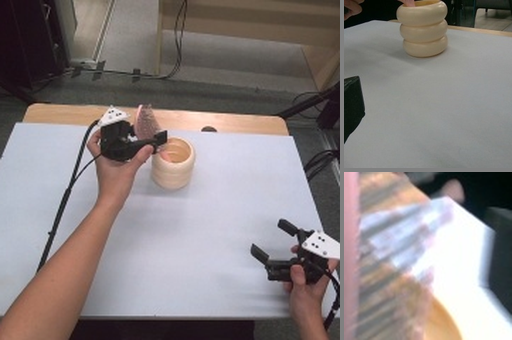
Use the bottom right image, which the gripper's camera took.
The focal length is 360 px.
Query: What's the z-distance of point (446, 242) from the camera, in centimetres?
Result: ~44.6 centimetres
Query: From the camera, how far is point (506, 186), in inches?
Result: ~45.2 inches
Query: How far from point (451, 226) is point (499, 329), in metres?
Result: ~0.156 metres
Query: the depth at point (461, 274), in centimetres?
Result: ~41.0 centimetres
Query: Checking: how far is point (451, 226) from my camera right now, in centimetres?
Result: ~47.9 centimetres
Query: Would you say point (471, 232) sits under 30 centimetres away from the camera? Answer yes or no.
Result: no
